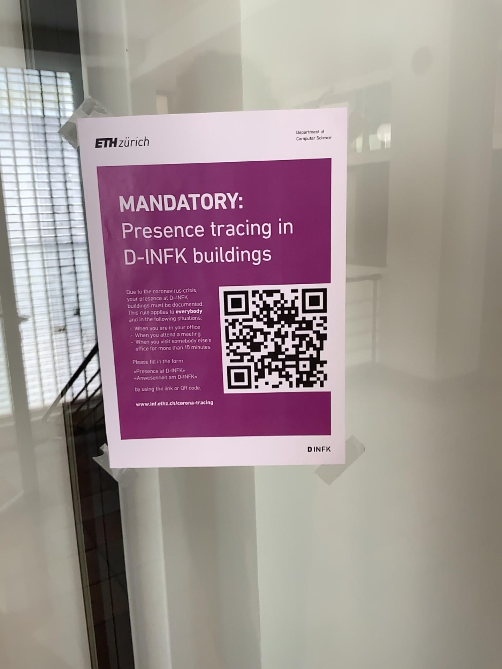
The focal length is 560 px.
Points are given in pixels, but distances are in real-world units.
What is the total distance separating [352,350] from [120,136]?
658 millimetres

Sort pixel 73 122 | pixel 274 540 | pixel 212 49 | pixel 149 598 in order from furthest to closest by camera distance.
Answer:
pixel 274 540 → pixel 149 598 → pixel 212 49 → pixel 73 122

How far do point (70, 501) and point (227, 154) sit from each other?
0.81 meters

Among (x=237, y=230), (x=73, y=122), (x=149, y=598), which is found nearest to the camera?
(x=237, y=230)

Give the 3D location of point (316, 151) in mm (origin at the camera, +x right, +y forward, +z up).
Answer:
(53, 447, 140)

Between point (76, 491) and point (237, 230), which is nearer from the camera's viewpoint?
point (237, 230)

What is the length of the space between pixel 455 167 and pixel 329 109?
437 mm

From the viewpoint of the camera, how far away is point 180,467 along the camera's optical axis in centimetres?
97

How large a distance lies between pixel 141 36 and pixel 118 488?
0.76 m

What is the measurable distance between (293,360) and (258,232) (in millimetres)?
112

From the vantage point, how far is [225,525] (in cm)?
115

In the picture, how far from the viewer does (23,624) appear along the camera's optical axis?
1378 mm

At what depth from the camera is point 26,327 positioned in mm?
1144

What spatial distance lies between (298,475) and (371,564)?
0.70 ft

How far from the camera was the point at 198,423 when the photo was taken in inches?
19.4

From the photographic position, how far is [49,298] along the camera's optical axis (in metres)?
1.04

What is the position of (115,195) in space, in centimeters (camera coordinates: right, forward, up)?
(-11, 45, 11)

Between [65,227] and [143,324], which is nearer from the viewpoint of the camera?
[143,324]

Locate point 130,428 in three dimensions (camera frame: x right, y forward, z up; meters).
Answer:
(-0.10, 0.49, -0.09)

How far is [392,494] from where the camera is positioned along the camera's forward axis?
3.34 ft

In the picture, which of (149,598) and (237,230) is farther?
(149,598)

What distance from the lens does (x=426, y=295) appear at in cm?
91

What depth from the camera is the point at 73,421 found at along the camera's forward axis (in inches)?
38.9
